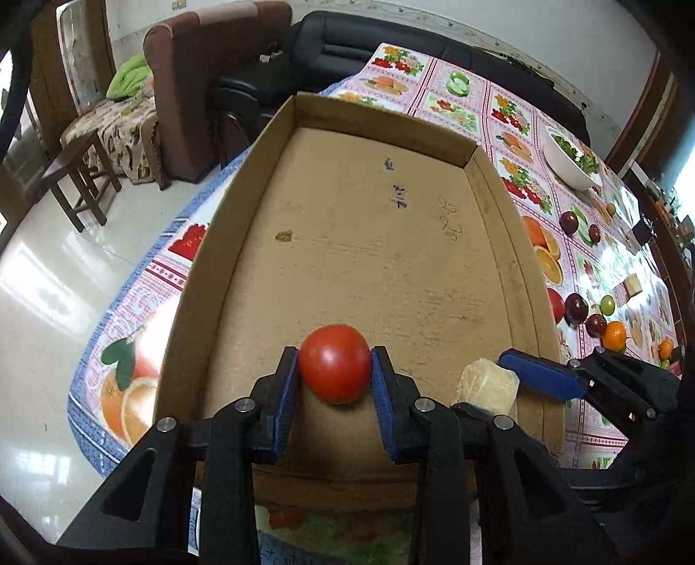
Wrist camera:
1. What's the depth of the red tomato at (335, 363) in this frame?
101 mm
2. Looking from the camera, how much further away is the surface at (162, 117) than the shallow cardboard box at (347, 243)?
675 mm
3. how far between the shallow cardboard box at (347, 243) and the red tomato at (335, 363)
86 mm
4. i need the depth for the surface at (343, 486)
97 mm
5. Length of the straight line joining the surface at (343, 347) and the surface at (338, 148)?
187 mm
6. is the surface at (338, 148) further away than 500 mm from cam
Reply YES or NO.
NO
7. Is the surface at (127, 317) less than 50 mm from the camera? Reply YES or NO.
NO
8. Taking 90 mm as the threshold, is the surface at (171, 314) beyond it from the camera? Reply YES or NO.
YES
